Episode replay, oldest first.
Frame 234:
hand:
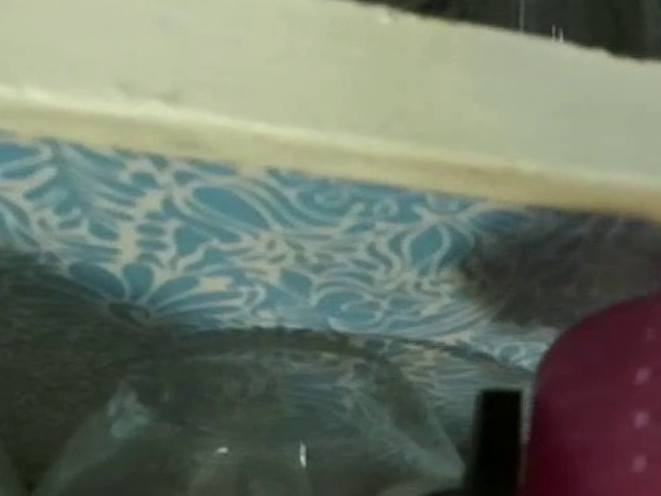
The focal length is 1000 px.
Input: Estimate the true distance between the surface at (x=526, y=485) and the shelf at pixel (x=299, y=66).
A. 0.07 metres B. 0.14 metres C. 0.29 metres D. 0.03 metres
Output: A
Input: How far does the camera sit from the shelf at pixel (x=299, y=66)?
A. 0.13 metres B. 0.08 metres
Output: A
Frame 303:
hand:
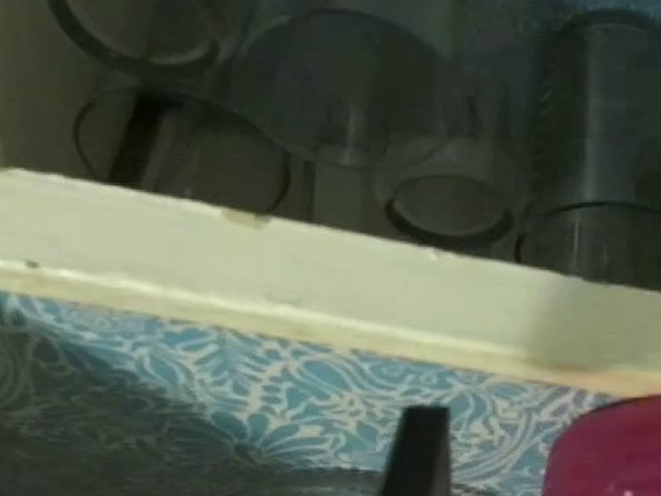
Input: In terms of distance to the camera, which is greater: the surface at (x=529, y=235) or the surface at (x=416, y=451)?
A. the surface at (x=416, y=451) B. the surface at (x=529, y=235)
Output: B
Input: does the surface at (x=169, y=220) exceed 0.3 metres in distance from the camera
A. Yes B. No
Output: B
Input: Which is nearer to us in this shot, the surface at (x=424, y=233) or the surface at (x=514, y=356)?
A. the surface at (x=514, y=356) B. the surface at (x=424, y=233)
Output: A
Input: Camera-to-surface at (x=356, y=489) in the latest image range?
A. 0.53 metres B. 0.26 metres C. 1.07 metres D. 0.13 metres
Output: B
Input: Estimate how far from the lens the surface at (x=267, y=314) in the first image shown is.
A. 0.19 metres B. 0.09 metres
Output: A
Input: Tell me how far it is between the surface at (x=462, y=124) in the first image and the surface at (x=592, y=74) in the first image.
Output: 0.02 metres
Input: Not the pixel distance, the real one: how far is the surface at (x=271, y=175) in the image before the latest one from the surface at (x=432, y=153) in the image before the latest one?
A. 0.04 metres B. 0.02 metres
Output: B
